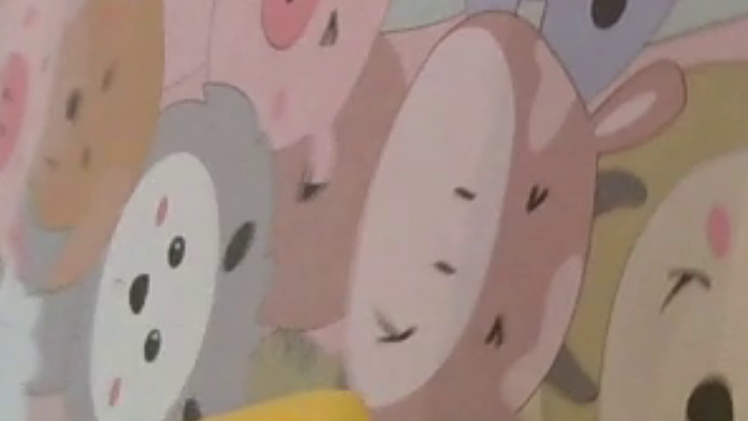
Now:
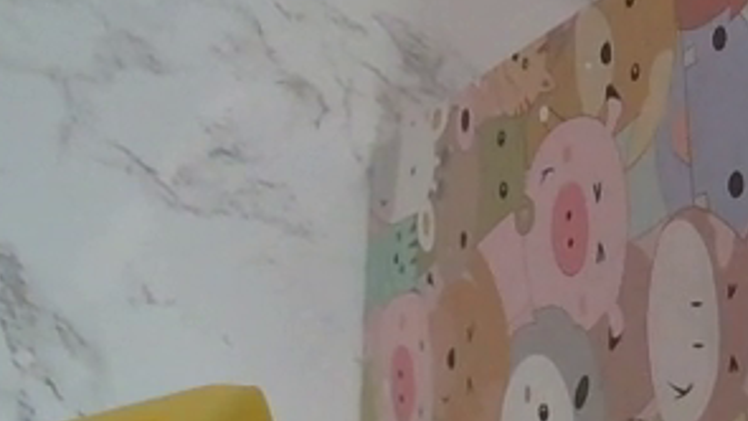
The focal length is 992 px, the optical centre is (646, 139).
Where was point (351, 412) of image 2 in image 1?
out of view
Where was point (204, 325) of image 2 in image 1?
out of view
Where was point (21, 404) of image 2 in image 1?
out of view
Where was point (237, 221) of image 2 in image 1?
out of view
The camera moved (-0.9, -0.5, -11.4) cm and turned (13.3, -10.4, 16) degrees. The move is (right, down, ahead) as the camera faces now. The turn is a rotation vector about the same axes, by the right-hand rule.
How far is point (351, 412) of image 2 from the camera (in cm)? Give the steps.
Same point in image 1: out of view, so can't triangulate
Depth ≈ 39.2 cm
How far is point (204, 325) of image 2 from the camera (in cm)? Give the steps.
Same point in image 1: out of view, so can't triangulate
Depth ≈ 36.8 cm
